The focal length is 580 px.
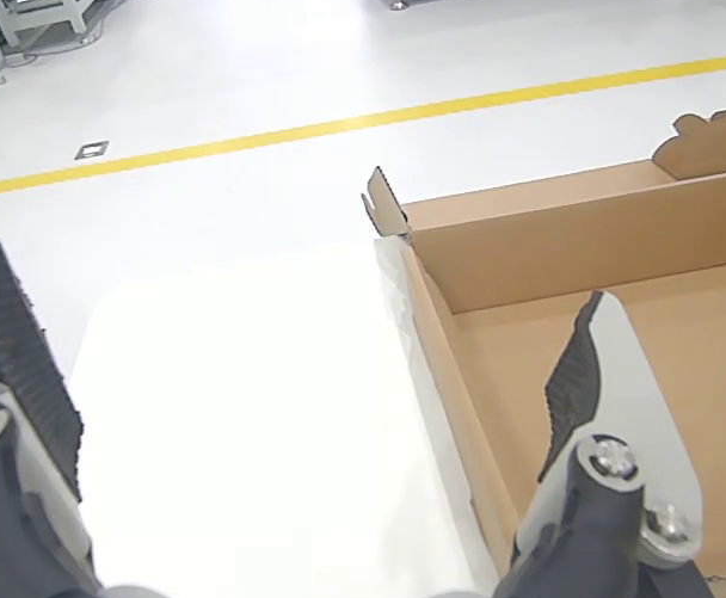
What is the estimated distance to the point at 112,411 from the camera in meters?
0.375

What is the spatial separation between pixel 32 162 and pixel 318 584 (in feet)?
7.781

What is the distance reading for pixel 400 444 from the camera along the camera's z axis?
34.9 centimetres

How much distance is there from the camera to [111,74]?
105.75 inches

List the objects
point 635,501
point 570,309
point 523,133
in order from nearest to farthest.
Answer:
1. point 635,501
2. point 570,309
3. point 523,133

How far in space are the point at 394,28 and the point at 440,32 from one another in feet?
0.776

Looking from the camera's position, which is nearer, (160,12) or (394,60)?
(394,60)

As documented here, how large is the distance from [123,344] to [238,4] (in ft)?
10.866

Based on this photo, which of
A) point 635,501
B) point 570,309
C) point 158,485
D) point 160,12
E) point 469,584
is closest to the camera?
point 635,501

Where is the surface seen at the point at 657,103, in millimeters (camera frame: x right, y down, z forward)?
(971, -647, 1951)

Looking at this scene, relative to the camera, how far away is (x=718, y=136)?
1.783ft

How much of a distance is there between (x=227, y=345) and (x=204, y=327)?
0.028 m

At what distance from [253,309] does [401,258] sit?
0.121 meters

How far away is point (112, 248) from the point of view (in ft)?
5.559

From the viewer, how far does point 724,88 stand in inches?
77.70

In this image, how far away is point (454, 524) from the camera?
1.033 ft

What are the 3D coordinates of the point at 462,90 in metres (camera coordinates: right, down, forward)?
(0.374, -0.782, 2.155)

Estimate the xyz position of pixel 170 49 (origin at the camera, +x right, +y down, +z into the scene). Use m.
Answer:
(-0.999, -1.304, 2.817)

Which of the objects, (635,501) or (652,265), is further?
(652,265)

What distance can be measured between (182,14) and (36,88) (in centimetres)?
97.6

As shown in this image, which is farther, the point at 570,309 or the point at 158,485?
the point at 570,309

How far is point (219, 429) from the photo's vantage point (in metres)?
0.361

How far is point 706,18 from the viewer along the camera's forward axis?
2361 millimetres
